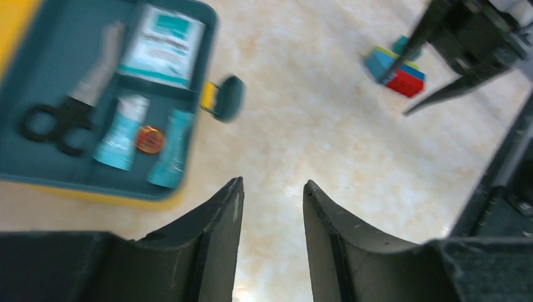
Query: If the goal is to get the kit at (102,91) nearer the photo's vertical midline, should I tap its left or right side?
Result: left
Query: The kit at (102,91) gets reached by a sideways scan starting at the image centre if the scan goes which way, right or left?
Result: left
